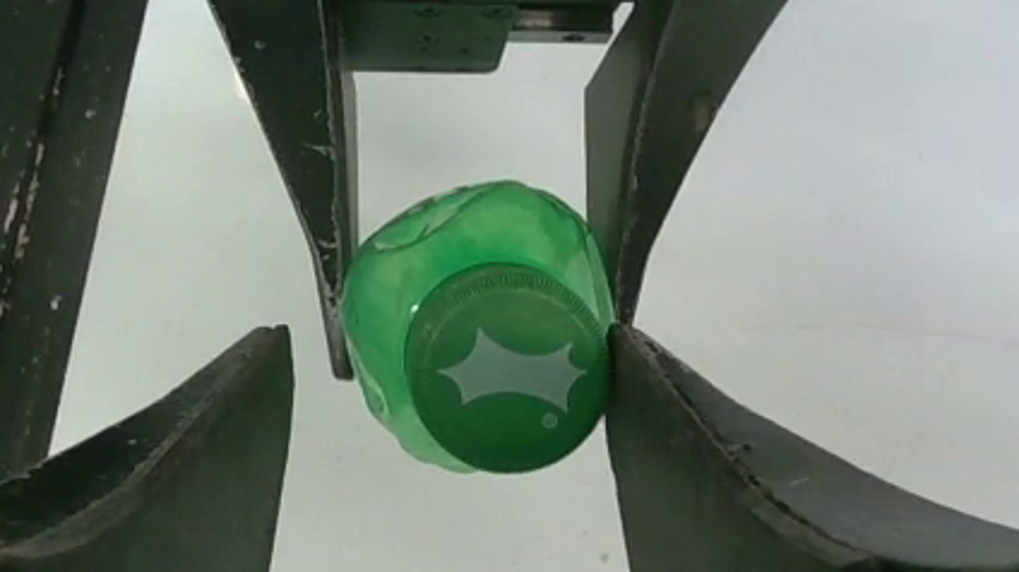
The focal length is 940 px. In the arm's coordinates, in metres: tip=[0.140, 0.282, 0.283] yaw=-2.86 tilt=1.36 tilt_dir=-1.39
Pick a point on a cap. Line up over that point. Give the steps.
Cap: at (503, 364)
Where the gripper would land: (445, 345)
Offset right in the image ≈ 0.003 m
Offset up in the image ≈ -0.007 m
Image right, in the arm's axes = (cos(yaw), sin(yaw)) = (cos(-2.86), sin(-2.86)) = (-0.961, -0.278)
Image up, in the arm's axes = (-sin(yaw), cos(yaw)) = (0.278, -0.961)
Move = offset right × image right + offset up × image up = 0.003 × (-0.961, -0.278) + (-0.007) × (0.278, -0.961) = (-0.005, 0.006) m
Goal = tip + move = (0.140, 0.282) + (-0.005, 0.006) = (0.135, 0.288) m
Length of the move = √((-0.005)² + 0.006²) = 0.008 m
Lined up already (within 0.02 m)? 0.008 < 0.02, so yes
